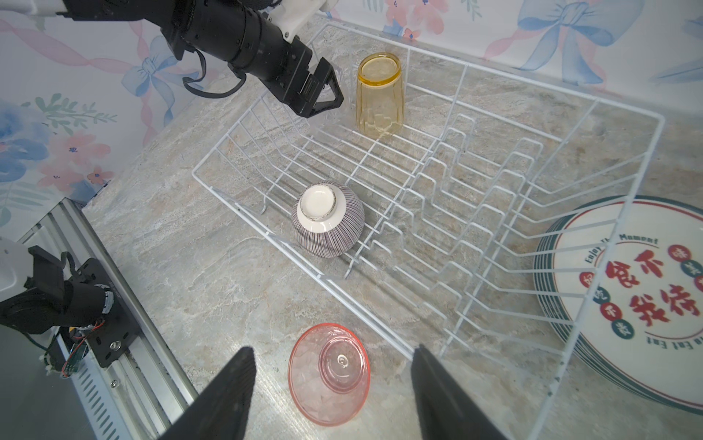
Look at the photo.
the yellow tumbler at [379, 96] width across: 2.9 inches
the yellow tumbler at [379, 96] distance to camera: 14.0 inches
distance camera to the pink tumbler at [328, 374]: 12.6 inches
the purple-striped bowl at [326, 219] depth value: 12.6 inches
